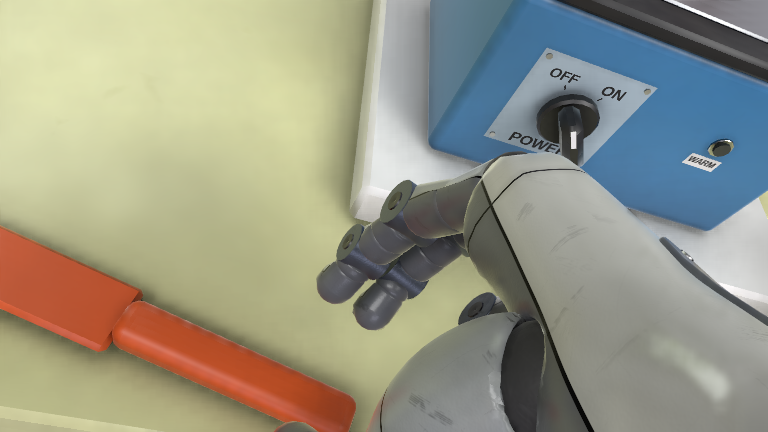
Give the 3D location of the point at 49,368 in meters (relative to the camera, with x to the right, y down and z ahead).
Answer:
(-0.118, 0.054, 0.208)

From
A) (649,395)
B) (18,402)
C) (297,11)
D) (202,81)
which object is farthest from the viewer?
(297,11)

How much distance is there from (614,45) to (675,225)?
141 millimetres

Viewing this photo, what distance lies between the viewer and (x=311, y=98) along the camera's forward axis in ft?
1.084

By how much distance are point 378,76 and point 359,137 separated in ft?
0.118

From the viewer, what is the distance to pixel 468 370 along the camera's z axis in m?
0.098

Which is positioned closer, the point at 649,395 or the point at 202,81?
the point at 649,395

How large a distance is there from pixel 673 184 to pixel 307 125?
0.196 metres

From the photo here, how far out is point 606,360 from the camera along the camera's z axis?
81 mm

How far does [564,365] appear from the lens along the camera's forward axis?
8.6cm

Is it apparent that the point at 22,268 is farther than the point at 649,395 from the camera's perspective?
Yes

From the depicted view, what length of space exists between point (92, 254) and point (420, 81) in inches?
7.48

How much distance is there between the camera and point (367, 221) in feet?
0.968

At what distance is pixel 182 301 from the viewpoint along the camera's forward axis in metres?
0.239

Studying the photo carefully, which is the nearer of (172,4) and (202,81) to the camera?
(202,81)

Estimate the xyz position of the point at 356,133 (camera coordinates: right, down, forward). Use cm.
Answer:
(-1.5, -4.6, 32.7)

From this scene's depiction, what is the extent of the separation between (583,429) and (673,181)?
10.46 inches

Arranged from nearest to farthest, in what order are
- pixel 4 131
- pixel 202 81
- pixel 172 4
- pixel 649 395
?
pixel 649 395, pixel 4 131, pixel 202 81, pixel 172 4

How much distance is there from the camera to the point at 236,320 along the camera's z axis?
24.2 cm

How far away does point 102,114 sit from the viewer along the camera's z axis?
0.276m

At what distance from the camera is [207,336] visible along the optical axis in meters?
0.220

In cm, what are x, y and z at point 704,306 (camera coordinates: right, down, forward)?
(4.6, 1.3, 8.4)

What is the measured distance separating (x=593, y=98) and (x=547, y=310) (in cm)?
19.5
